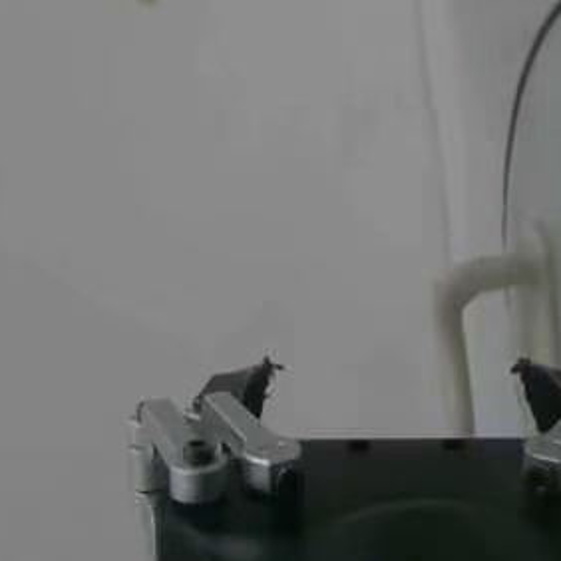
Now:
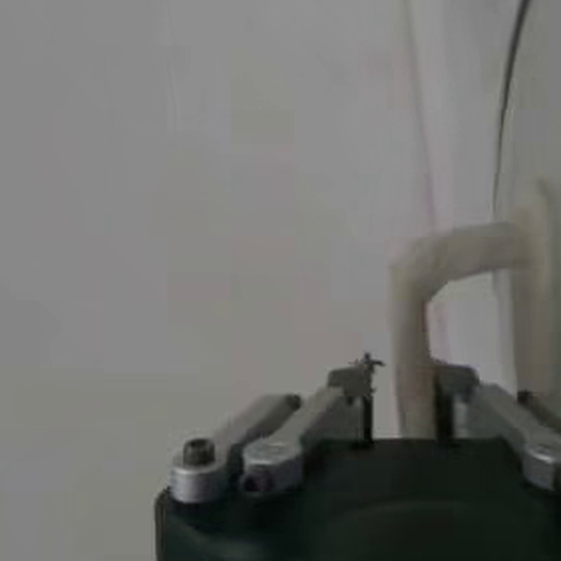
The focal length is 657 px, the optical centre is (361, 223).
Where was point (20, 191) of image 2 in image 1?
[88, 221]
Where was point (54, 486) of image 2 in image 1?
[110, 484]
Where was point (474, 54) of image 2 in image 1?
[486, 109]
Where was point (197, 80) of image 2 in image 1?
[243, 124]
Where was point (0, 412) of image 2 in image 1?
[65, 416]
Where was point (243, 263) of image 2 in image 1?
[281, 285]
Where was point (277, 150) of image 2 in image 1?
[312, 185]
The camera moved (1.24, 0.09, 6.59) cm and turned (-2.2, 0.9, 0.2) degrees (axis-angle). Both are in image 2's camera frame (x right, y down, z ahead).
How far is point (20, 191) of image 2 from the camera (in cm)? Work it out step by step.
In image 1: (88, 221)
Lens distortion: small
With the camera's turn undone = (88, 221) rotated by (2.2, -0.9, -0.2) degrees = (76, 197)
Parallax in x = 76 - 20 = 56 px
Pixels from centre = 76 - 361 = -285 px
Depth = (focal length * move right - pixels from centre * move ahead) / parallax = (657 * 1.24 - (-285) * 6.59) / 56 = (814.68 - (-1878.15)) / 56 = 2692.83 / 56 = 48.1 cm
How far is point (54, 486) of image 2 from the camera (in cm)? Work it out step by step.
In image 1: (110, 484)
Lens distortion: small
With the camera's turn undone = (110, 484) rotated by (2.2, -0.9, -0.2) degrees = (103, 458)
Parallax in x = 103 - 54 = 49 px
Pixels from centre = 103 - 361 = -258 px
Depth = (focal length * move right - pixels from centre * move ahead) / parallax = (657 * 1.24 - (-258) * 6.59) / 49 = (814.68 - (-1700.22)) / 49 = 2514.9 / 49 = 51.3 cm
